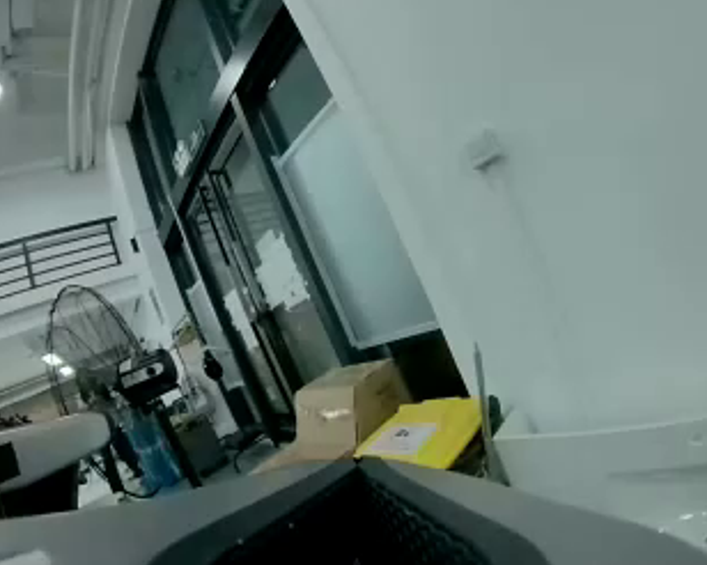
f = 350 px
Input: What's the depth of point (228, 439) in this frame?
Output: It's roughly 129.2 inches from the lens.
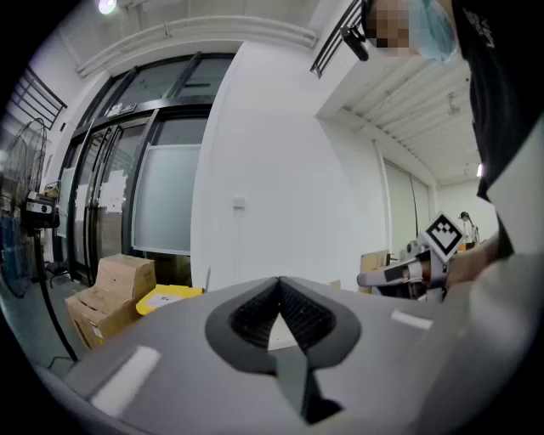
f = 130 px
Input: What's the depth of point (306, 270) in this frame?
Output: It's roughly 42.8 inches from the lens.
